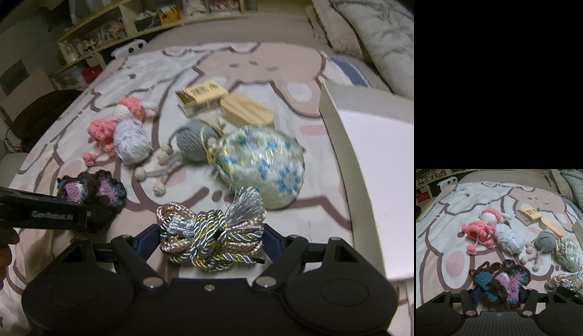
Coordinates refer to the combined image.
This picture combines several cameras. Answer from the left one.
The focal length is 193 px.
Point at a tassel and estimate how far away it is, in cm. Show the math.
Pixel: (212, 232)
Edge pixels: (160, 243), (264, 223)
Span in the image = √((264 − 160)² + (243 − 223)²) = 106 px
True span ≈ 7.1 cm
Depth = focal length × true span / span in the image = 193 × 7.1 / 106 = 12.9 cm
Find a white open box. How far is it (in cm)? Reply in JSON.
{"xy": [368, 165], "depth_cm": 18.6}
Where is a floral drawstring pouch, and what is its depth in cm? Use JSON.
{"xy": [264, 165], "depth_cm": 17.9}
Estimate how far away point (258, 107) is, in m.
0.255
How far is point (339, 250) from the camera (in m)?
0.073
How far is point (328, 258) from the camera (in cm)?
6.4
